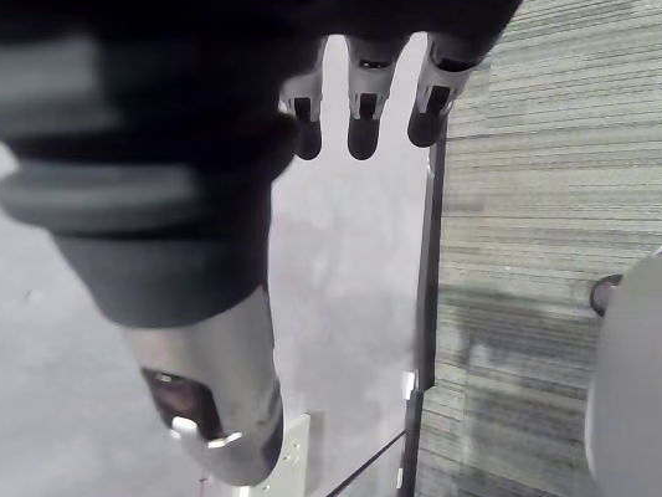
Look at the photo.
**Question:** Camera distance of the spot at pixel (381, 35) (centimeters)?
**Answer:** ~6.8 cm

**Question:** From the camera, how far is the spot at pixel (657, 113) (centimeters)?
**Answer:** ~50.5 cm

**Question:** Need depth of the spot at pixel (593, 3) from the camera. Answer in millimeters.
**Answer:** ~550 mm

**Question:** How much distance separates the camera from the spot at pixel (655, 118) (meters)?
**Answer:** ~0.506 m

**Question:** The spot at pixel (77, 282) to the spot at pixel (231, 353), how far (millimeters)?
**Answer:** ~164 mm

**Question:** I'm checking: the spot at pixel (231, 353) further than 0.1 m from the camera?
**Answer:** No

